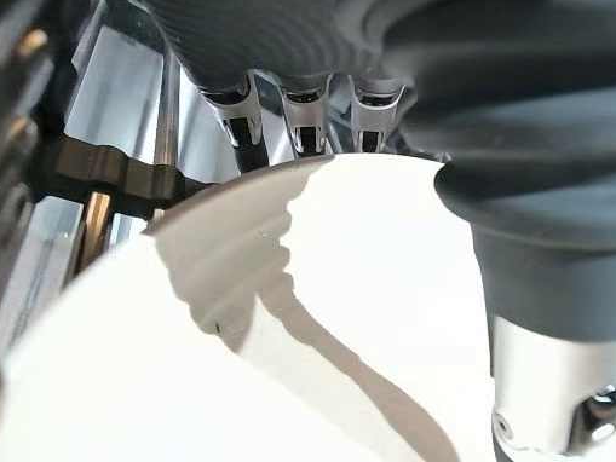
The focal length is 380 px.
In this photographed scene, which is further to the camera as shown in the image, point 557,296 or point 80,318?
point 80,318

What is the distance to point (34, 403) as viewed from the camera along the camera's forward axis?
91mm

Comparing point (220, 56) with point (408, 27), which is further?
point (220, 56)

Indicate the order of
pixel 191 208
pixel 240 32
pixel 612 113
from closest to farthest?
pixel 612 113 → pixel 240 32 → pixel 191 208

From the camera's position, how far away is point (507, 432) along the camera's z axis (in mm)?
104

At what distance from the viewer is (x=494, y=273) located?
8.2cm

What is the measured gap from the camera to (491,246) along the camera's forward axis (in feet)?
0.256

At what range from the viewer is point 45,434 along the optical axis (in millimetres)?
88

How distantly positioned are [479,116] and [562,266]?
0.035 metres

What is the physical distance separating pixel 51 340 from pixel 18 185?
0.045 m

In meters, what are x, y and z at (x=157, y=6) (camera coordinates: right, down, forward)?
(-0.029, -0.043, 0.080)

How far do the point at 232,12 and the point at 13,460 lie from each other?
10.8 centimetres

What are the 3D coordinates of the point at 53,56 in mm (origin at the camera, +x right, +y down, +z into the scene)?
(-48, -33, 79)

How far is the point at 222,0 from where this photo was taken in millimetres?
83

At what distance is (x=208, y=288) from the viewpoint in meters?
0.134

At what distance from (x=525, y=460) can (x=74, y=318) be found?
0.448 ft

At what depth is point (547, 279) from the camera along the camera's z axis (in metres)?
0.069

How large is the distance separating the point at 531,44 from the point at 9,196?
0.094m

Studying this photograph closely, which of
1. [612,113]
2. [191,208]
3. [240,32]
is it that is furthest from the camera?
[191,208]

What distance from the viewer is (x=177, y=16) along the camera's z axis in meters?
0.083

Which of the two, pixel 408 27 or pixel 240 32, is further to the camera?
pixel 240 32

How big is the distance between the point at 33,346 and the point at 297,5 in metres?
0.103

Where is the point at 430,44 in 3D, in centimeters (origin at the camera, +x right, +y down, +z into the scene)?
(1.9, -2.9, 6.3)
